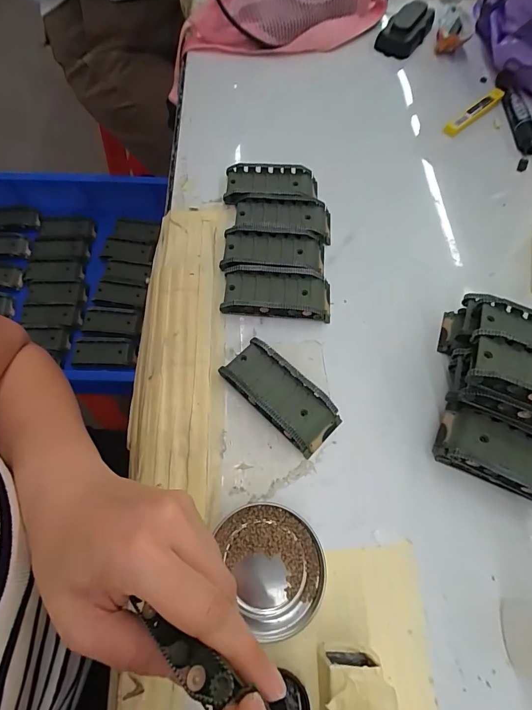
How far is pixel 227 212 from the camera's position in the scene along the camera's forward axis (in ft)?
1.230

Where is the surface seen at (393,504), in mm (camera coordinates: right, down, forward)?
(92, 111, 271)

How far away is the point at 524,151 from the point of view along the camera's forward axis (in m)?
0.441

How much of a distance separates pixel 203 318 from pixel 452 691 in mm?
310

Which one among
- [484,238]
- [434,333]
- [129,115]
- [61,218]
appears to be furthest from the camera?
[129,115]

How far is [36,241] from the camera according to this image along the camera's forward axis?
615 millimetres

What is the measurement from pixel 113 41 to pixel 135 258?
1.478ft

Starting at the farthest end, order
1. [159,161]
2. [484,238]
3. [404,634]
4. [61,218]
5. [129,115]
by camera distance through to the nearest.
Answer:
[159,161] → [129,115] → [61,218] → [484,238] → [404,634]

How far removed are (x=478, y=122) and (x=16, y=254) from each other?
2.356 ft

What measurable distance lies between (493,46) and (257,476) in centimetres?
62.9

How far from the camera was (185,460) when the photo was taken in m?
0.267

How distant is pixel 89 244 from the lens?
24.24 inches

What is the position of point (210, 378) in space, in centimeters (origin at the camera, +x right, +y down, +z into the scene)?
(-4.8, 2.1, 29.7)

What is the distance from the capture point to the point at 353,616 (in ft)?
0.785

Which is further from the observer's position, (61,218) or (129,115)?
(129,115)

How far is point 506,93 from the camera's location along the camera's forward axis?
1.535ft

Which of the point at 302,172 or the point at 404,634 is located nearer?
the point at 404,634

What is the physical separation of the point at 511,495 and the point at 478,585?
0.071 metres

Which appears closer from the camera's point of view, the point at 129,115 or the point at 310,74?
the point at 310,74

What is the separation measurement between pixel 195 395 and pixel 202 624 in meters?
0.163

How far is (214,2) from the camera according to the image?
0.466 m

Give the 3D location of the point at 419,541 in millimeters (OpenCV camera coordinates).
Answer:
(107, 134, 262)

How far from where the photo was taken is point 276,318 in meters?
0.329
